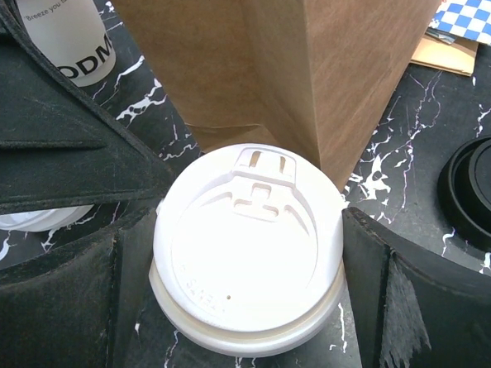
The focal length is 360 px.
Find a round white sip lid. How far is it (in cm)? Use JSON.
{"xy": [249, 235], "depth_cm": 13.9}
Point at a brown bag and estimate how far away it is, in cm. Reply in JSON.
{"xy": [278, 47], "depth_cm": 13.3}
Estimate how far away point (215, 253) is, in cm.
13.7
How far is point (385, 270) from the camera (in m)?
0.09
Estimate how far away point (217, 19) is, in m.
0.17
